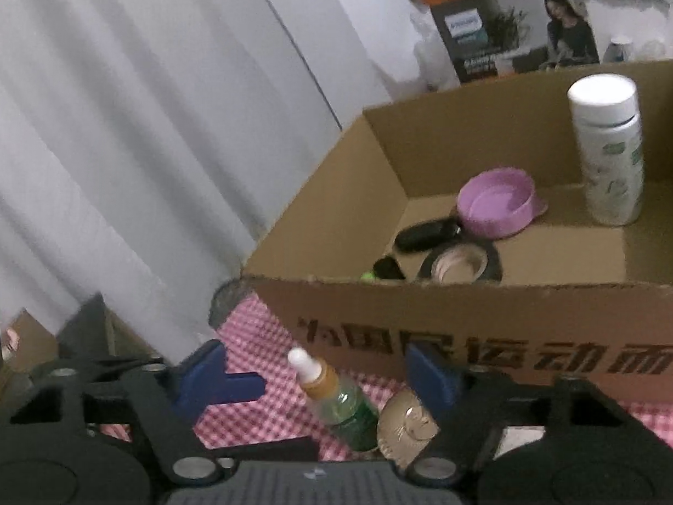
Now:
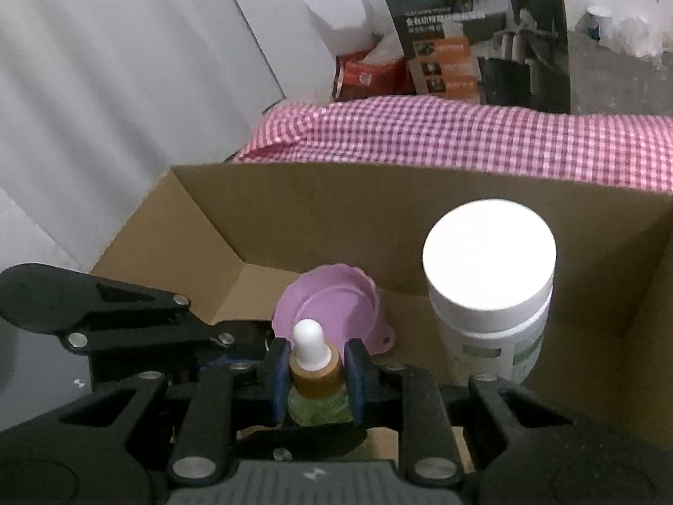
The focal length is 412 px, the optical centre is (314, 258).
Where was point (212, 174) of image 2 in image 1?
[400, 108]
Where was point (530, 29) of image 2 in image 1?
[568, 57]
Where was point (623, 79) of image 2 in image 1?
hidden
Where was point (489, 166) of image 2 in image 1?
hidden
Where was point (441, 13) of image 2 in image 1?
[493, 53]
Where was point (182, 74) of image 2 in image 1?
[263, 125]
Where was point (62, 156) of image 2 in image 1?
[155, 194]
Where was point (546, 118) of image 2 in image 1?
hidden
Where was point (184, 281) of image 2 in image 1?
[373, 197]
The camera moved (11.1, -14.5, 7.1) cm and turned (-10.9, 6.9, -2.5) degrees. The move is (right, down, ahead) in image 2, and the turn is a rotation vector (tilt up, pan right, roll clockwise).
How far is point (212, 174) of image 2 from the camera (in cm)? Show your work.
In image 1: (400, 108)
Lens distortion: too large to triangulate
Estimated depth ≈ 25.8 cm
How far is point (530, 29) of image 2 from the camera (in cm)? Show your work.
In image 1: (568, 57)
Lens distortion: too large to triangulate
Estimated depth ≈ 76.0 cm
